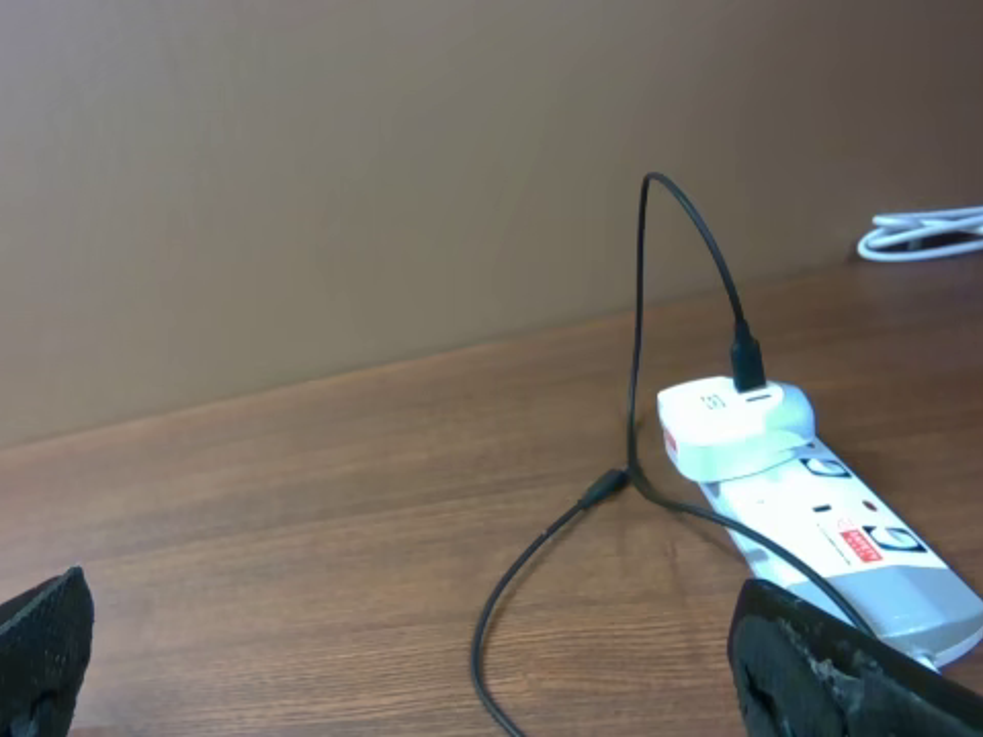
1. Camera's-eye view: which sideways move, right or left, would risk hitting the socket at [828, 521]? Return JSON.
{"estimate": "right"}
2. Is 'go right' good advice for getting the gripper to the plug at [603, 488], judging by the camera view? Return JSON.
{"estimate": "yes"}
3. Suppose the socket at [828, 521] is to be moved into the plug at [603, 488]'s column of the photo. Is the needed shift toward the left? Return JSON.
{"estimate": "yes"}
